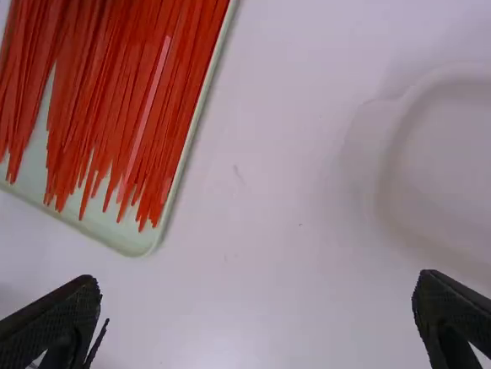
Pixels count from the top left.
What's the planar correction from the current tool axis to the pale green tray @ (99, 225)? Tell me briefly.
Move 16.8 cm left and 13.4 cm down.
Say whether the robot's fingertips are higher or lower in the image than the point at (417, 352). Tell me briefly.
The robot's fingertips are higher in the image.
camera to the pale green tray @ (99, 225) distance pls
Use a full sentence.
The range from the camera to the pale green tray is 35.2 cm.
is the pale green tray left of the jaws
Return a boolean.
True
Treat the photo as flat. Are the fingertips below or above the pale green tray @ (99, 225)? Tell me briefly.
In the photo, the fingertips are below the pale green tray @ (99, 225).
